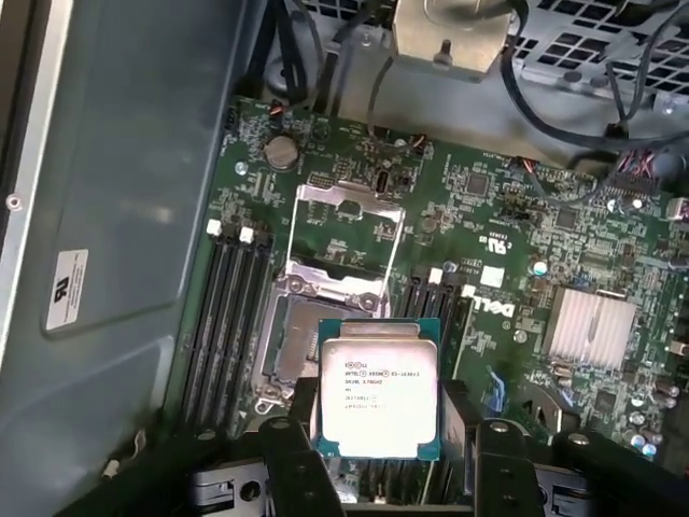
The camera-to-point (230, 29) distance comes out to 24.9 centimetres.
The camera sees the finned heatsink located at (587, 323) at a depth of 25.2 centimetres.
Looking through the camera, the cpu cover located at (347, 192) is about 26.5 centimetres away.
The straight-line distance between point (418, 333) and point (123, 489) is 10.5 centimetres.
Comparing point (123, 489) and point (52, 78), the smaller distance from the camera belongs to point (123, 489).
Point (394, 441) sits 15.2 centimetres from the camera.
